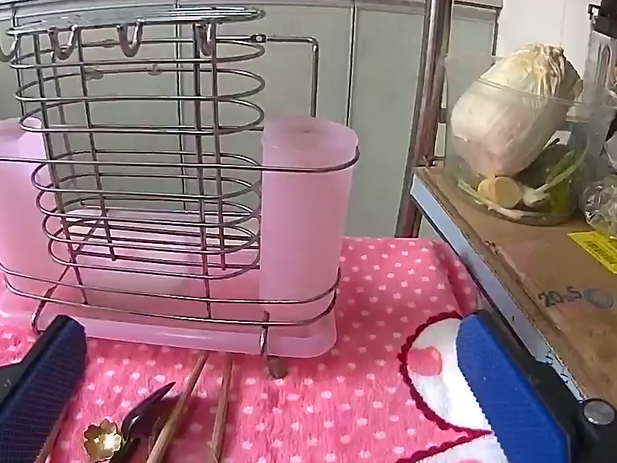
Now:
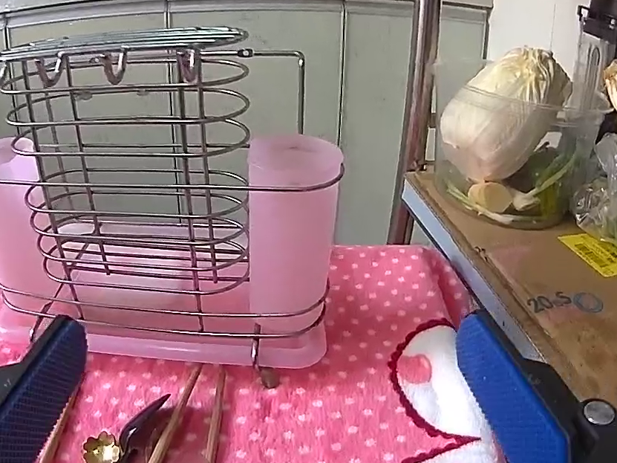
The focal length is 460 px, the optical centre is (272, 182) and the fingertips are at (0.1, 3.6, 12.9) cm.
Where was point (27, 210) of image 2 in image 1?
[33, 190]
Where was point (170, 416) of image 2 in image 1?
[175, 405]
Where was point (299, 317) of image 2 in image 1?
[310, 305]
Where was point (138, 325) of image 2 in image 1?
[144, 310]
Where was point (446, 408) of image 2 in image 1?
[457, 401]
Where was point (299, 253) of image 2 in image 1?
[311, 238]
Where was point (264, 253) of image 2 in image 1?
[275, 238]
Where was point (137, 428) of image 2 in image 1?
[140, 416]
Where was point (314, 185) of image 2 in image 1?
[328, 167]
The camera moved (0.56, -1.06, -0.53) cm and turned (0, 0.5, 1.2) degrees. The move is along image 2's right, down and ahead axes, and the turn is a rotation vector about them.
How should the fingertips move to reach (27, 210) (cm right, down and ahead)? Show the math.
Same point in image 1: (33, 190)
Lens distortion: too large to triangulate
Estimated depth ≈ 29.8 cm
Right of the camera ≈ -17.8 cm
Down from the camera ≈ 2.0 cm
From the fingertips = (right, down, depth) - fingertips = (-17.8, 2.0, 29.8) - (0.1, 3.6, 12.9) = (-17.9, -1.6, 16.9) cm
Would the fingertips close on that exact spot? no
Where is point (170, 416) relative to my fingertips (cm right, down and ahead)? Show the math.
Same point in image 1: (175, 405)
Lens distortion: too large to triangulate
Estimated depth ≈ 28.0 cm
Right of the camera ≈ -7.0 cm
Down from the camera ≈ 16.0 cm
From the fingertips = (right, down, depth) - fingertips = (-7.0, 16.0, 28.0) - (0.1, 3.6, 12.9) = (-7.1, 12.4, 15.1) cm
Would the fingertips close on that exact spot? no
